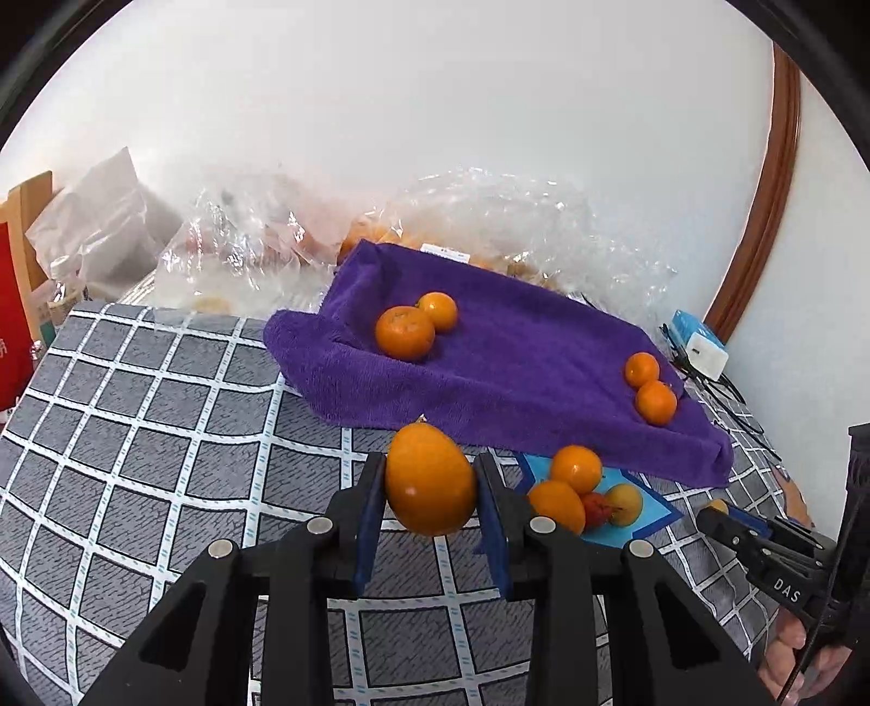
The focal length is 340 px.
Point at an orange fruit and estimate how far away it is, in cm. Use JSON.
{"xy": [430, 481], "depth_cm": 9.9}
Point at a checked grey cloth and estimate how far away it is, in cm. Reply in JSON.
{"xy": [163, 435], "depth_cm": 13.5}
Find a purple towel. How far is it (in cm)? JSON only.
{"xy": [517, 348], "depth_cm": 29.3}
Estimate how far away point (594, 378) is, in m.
0.294
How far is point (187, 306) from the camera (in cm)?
20.8
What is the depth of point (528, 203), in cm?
39.6
